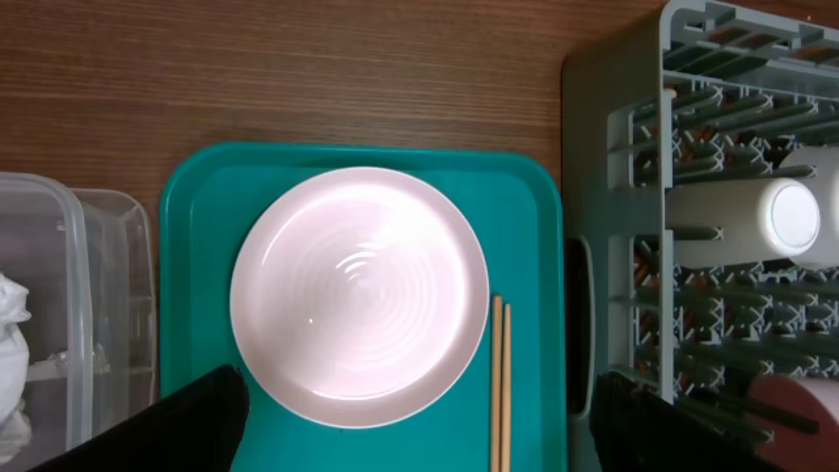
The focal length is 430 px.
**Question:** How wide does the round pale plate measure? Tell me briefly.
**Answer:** Probably around 18 centimetres.

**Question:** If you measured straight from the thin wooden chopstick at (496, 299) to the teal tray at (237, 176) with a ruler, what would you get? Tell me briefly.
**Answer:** About 22 centimetres, straight-line.

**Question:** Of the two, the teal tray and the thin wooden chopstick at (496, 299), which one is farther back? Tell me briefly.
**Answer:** The thin wooden chopstick is farther.

